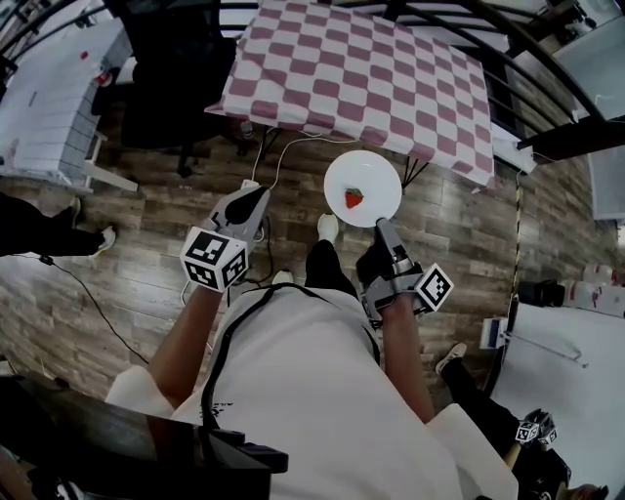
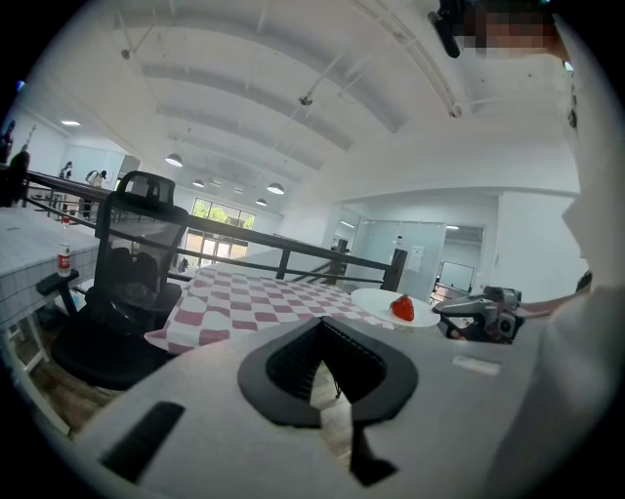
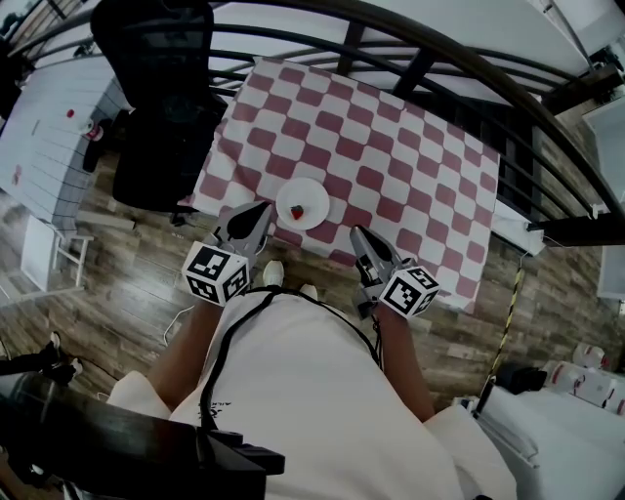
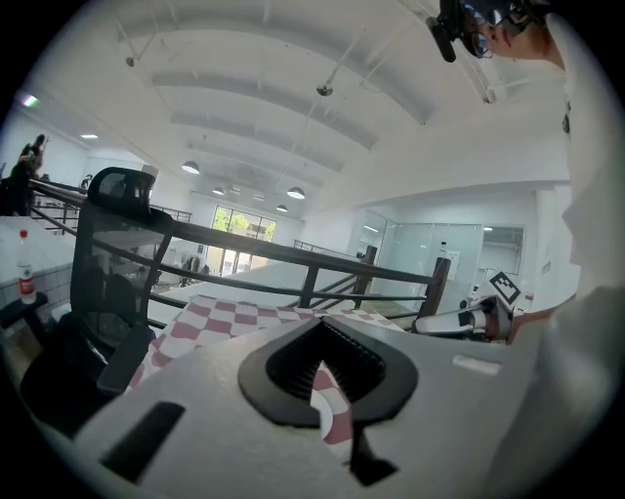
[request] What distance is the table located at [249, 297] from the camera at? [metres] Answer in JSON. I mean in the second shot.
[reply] {"estimate_m": 0.65}
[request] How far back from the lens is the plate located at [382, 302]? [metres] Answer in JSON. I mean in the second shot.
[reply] {"estimate_m": 0.26}
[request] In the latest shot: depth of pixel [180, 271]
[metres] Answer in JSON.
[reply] {"estimate_m": 0.58}
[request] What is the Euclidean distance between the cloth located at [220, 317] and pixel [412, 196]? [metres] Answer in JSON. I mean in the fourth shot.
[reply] {"estimate_m": 2.96}
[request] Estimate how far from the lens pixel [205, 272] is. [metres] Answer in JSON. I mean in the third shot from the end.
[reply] {"estimate_m": 0.74}
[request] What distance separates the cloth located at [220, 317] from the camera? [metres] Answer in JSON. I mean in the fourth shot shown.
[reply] {"estimate_m": 0.47}
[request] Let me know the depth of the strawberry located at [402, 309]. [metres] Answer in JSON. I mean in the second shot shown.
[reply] {"estimate_m": 0.19}
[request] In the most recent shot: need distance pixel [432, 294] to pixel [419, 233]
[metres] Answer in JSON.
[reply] {"estimate_m": 3.02}
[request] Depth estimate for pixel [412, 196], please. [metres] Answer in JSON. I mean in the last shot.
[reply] {"estimate_m": 2.26}
